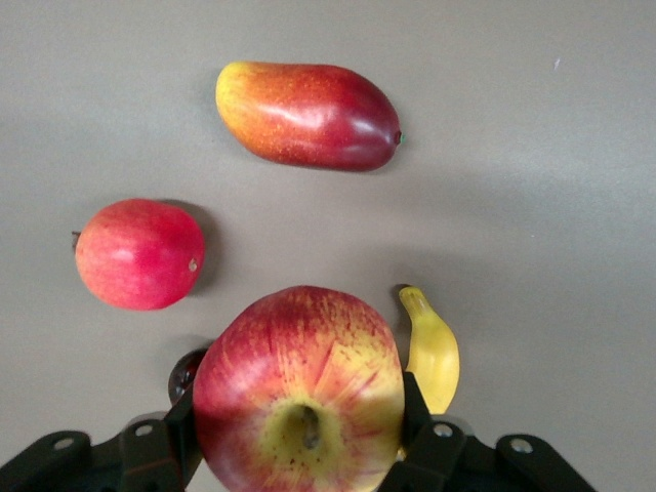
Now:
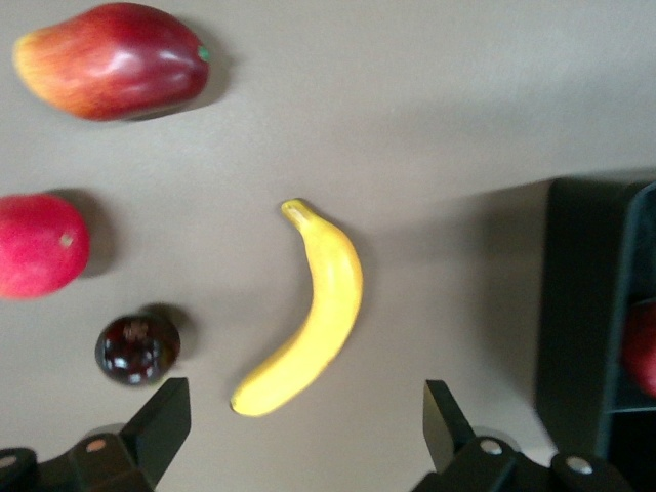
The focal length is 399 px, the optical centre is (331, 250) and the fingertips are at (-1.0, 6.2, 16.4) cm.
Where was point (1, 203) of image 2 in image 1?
[141, 210]
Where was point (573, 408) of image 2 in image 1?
out of view
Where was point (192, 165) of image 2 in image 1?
[332, 224]
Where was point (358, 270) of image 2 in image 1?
[457, 371]
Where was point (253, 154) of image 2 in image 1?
[393, 234]
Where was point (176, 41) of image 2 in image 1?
[385, 121]
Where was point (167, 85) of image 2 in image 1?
[359, 155]
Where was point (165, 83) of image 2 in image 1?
[358, 153]
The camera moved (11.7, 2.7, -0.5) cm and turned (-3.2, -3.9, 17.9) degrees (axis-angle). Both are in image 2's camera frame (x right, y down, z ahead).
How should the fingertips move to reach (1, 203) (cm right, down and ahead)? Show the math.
In image 1: (141, 210)
Lens distortion: small
With the camera's turn undone = (141, 210) rotated by (3.2, 3.9, -17.9) degrees = (166, 244)
Disparity in x = 166 - 1 = 165 px
Pixels from centre = 166 - 331 = -165 px
Depth = (focal length * move right - pixels from centre * move ahead) / disparity = (399 * 11.7 - (-165) * (-0.5)) / 165 = (4668.3 - 82.5) / 165 = 4585.8 / 165 = 27.8 cm
Right of the camera ~ -23.3 cm
Down from the camera ~ -3.3 cm
From the fingertips = (right, down, depth) - fingertips = (-23.3, -3.3, 27.8) - (-1.0, 6.2, 16.4) = (-22.3, -9.5, 11.4) cm
Between the fingers? no
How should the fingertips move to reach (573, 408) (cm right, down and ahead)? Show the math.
In image 1: out of view, so can't triangulate
Estimated depth ~ 28.6 cm
Right of the camera ~ 17.6 cm
Down from the camera ~ 11.5 cm
From the fingertips = (right, down, depth) - fingertips = (17.6, 11.5, 28.6) - (-1.0, 6.2, 16.4) = (18.6, 5.3, 12.2) cm
Between the fingers? no
